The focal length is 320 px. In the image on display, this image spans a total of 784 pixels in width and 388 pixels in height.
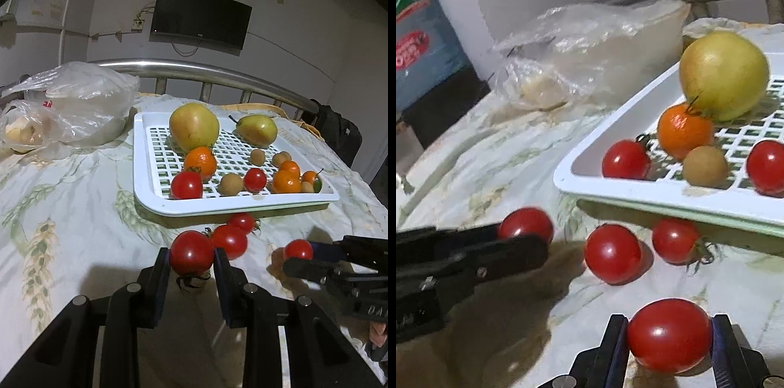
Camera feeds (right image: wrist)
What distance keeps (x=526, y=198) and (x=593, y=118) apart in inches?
5.26

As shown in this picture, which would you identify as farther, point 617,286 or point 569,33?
point 569,33

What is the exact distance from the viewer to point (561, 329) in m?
0.156

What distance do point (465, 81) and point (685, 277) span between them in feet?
2.597

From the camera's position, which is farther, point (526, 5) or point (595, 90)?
point (526, 5)

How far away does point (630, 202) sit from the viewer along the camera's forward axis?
166 mm

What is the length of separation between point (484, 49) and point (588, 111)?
19.70 inches

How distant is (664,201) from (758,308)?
0.219 ft

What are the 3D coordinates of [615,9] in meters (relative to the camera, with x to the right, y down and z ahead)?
(0.015, -0.198, 0.300)

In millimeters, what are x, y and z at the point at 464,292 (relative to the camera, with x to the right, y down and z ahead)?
(-57, 40, 129)

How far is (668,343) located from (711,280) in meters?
0.057

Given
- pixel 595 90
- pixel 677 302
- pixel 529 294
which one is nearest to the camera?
pixel 677 302

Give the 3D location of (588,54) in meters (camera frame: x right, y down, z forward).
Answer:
(-0.008, -0.141, 0.304)

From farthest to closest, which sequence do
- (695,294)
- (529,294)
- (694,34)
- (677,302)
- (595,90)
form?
(694,34)
(595,90)
(529,294)
(695,294)
(677,302)

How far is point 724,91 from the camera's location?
0.205 metres

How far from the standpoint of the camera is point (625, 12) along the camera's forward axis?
0.300m

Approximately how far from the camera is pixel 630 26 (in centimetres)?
29.4

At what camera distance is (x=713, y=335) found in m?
0.096

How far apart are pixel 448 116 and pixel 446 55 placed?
15.7 cm

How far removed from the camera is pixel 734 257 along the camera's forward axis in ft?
0.471

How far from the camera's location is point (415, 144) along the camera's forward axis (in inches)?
17.87

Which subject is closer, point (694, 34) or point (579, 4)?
point (579, 4)

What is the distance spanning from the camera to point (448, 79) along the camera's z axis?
28.44 inches
